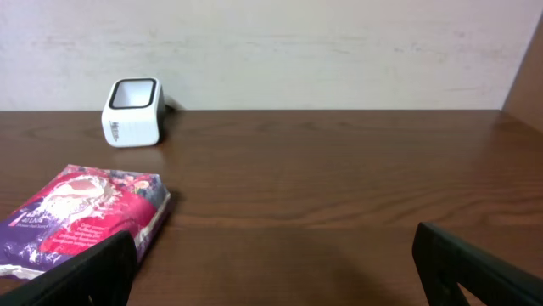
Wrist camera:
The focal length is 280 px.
<question>fingers to the packet seen at (95, 202) how far
I need it in meters.</question>
<answer>roughly 0.233 m</answer>
